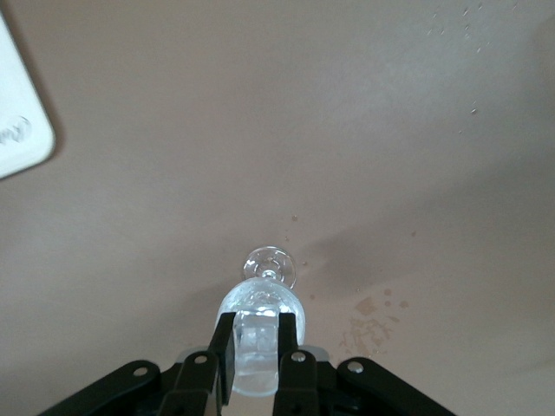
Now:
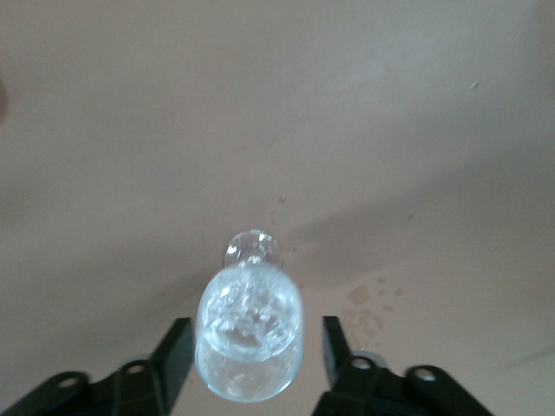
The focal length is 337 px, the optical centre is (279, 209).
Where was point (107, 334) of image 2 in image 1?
[142, 336]
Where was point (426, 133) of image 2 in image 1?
[427, 156]
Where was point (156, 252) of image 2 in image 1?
[183, 265]
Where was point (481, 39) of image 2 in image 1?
[479, 69]
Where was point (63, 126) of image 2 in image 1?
[106, 157]
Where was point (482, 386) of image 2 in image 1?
[488, 396]
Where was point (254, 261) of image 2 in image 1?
[268, 274]
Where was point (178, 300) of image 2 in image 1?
[202, 307]
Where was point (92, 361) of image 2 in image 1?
[129, 359]
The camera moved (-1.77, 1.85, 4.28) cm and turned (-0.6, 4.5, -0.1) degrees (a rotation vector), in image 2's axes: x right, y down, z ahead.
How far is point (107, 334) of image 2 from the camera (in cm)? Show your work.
Match in image 1: (142, 336)
Lens distortion: small
With the camera's turn undone = (142, 336) rotated by (0.6, -4.5, 0.1) degrees = (110, 336)
Shift in x = 110 - 107 = 3 px, too small to triangulate
Estimated depth ≈ 39.8 cm
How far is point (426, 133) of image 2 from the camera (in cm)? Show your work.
Match in image 1: (427, 156)
Lens distortion: small
With the camera's turn undone = (427, 156) rotated by (0.6, -4.5, 0.1) degrees = (397, 154)
Shift in x = 397 - 426 = -29 px
Pixels from centre = 397 - 279 = 118 px
Depth = (focal length × move right - pixels from centre × move ahead) / shift = (337 × (-1.77) - 118 × 4.28) / (-29) = (-596.49 - 505.04) / (-29) = -1101.53 / (-29) = 38.0 cm
